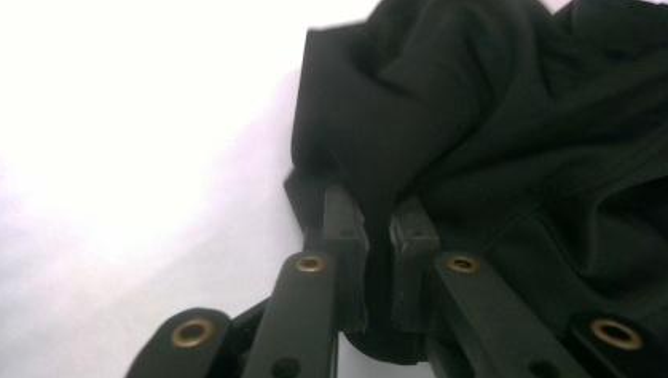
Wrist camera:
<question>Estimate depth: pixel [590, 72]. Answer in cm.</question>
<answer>17.4</answer>
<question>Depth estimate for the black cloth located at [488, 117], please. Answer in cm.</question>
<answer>16.4</answer>
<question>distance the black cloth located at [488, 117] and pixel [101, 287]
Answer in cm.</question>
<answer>17.8</answer>
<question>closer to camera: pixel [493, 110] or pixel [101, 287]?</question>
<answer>pixel [101, 287]</answer>
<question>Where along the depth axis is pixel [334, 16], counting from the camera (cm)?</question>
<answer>23.5</answer>
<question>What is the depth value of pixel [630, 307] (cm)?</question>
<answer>12.8</answer>
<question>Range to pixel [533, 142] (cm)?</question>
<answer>16.4</answer>
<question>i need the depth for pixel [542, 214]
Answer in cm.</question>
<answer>15.7</answer>
